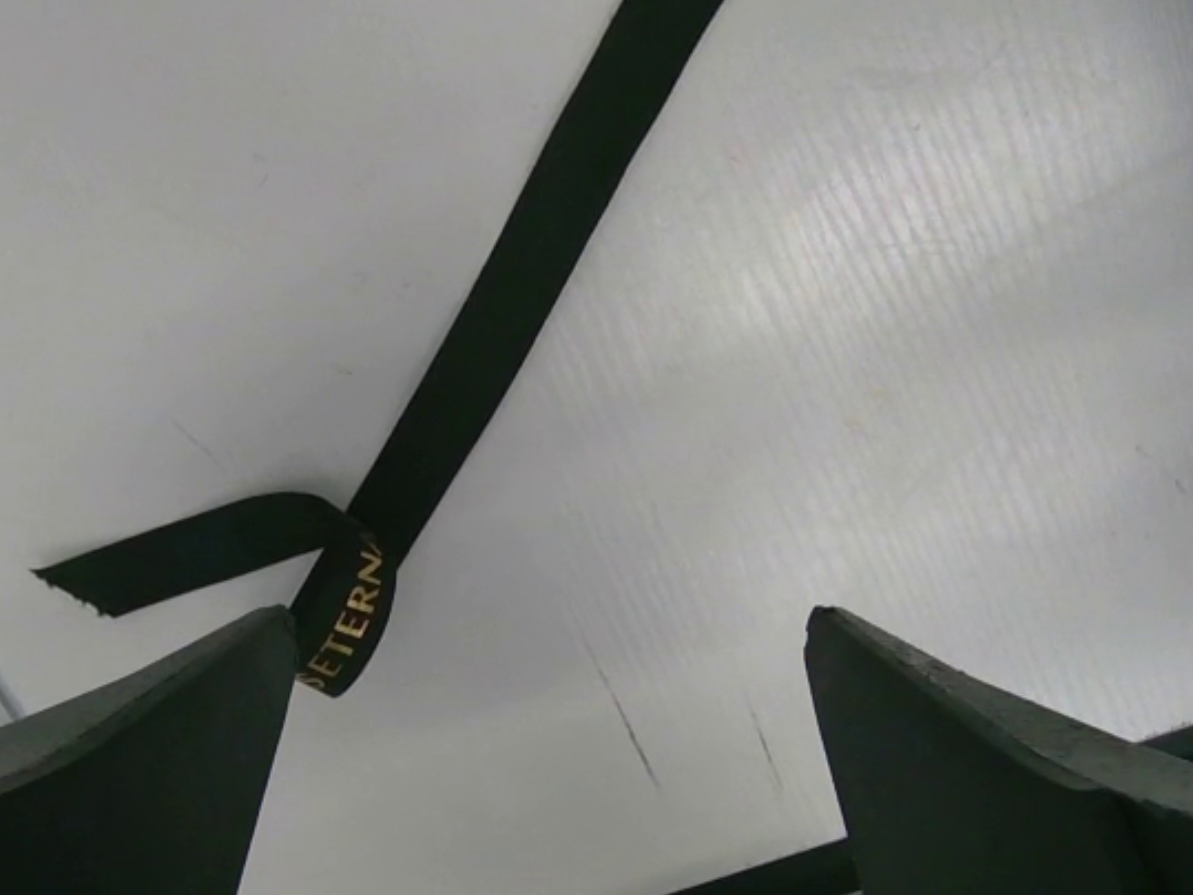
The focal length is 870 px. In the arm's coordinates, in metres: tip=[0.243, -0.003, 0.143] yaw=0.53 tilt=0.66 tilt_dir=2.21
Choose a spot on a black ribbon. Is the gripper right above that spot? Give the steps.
Black ribbon: at (662, 21)
Going straight down, the gripper lands at: (586, 484)
Error right in the image ~ 0.021 m
Error up in the image ~ 0.133 m
Image right, in the arm's axes = (cos(yaw), sin(yaw)) = (cos(0.53), sin(0.53)) = (0.863, 0.506)
Image up, in the arm's axes = (-sin(yaw), cos(yaw)) = (-0.506, 0.863)
Move = error right * image right + error up * image up = 0.021 * (0.863, 0.506) + 0.133 * (-0.506, 0.863) = (-0.049, 0.125) m
Target = tip + move = (0.243, -0.003) + (-0.049, 0.125) = (0.194, 0.122) m
Length of the move = sqrt((-0.049)**2 + 0.125**2) = 0.134 m
Lined up (within 0.02 m)? 0.134 >= 0.02, so no
